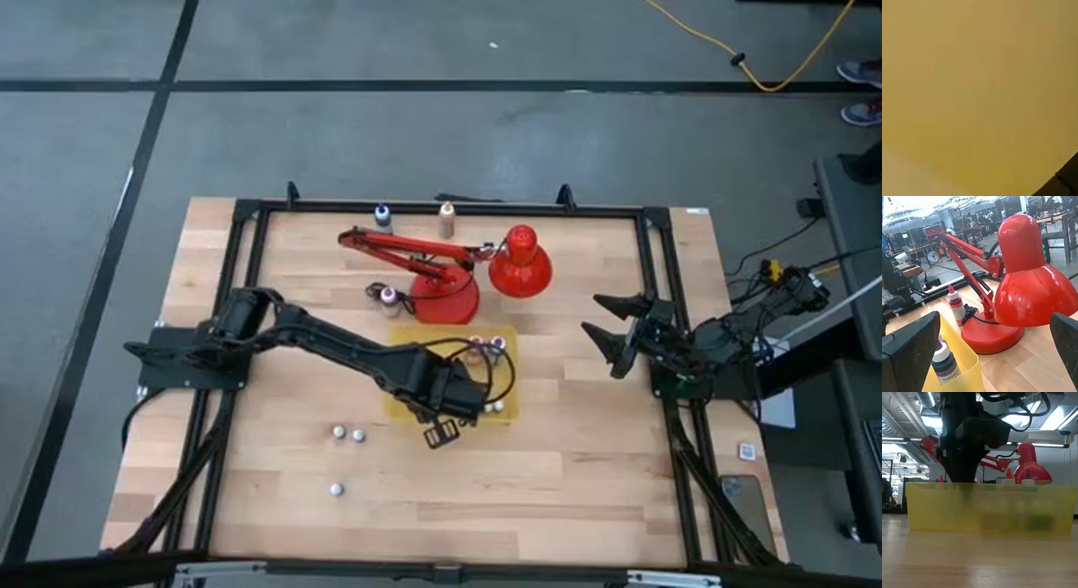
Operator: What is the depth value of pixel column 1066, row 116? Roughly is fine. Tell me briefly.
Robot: 6in, roughly.
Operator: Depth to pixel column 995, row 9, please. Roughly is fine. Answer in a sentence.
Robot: It's 6in away.
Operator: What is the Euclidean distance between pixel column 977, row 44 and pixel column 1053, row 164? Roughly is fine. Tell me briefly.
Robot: 2in or so.
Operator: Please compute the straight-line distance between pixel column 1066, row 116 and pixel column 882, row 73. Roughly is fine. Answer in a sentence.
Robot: It comes to 3in.
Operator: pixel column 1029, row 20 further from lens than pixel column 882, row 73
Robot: No.
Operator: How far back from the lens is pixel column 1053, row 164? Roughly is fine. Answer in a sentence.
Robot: I'd say 6in.
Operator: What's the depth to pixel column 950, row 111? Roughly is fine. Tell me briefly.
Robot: Depth: 7in.
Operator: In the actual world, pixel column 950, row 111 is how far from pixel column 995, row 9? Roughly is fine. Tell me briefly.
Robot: roughly 2in
